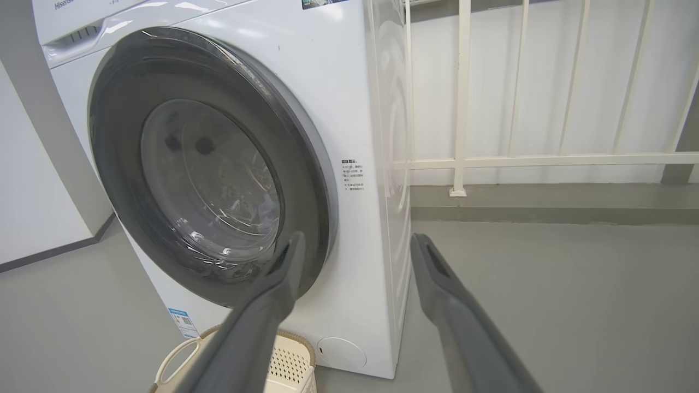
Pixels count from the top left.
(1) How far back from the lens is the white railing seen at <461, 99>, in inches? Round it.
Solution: The depth is 39 in.
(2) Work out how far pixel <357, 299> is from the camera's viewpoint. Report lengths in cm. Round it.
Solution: Somewhere near 46 cm.
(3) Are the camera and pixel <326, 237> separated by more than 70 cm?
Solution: No.
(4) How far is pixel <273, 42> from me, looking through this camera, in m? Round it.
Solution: That's 0.33 m.
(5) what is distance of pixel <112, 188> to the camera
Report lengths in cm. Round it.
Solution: Roughly 49 cm from the viewpoint.
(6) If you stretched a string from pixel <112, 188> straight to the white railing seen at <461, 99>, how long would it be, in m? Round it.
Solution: Roughly 1.06 m in a straight line.
